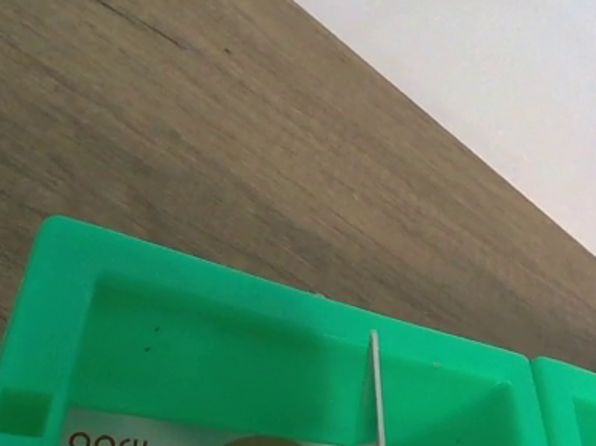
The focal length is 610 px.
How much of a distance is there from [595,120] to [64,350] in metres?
0.310

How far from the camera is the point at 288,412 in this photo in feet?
0.533

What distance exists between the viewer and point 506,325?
286 mm

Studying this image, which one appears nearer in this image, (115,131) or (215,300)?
(215,300)

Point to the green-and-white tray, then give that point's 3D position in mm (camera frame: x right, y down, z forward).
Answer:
(294,303), at (-1, 18, 133)

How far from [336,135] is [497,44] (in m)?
0.103

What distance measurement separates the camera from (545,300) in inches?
12.41

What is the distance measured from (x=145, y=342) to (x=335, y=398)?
53mm

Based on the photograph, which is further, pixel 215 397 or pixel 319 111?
pixel 319 111

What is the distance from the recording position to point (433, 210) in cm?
30.6

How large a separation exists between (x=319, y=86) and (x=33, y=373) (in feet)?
0.782

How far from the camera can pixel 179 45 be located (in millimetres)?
274

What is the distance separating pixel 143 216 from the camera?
0.216 meters

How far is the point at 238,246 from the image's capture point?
0.229m

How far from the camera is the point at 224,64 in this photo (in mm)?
283

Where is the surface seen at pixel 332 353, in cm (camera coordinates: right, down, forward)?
(0.8, 3.0, 13.8)

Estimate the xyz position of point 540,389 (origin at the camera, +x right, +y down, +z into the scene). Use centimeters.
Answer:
(6.4, 4.4, 15.2)

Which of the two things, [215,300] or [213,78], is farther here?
[213,78]
